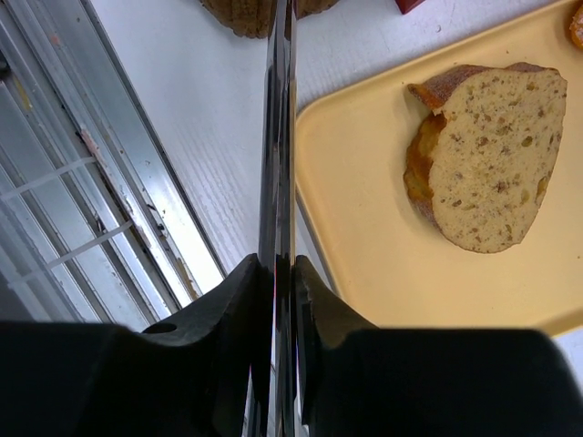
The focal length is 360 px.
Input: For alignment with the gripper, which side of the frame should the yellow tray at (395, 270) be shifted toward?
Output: left
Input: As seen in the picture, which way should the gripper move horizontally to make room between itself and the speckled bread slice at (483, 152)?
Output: left
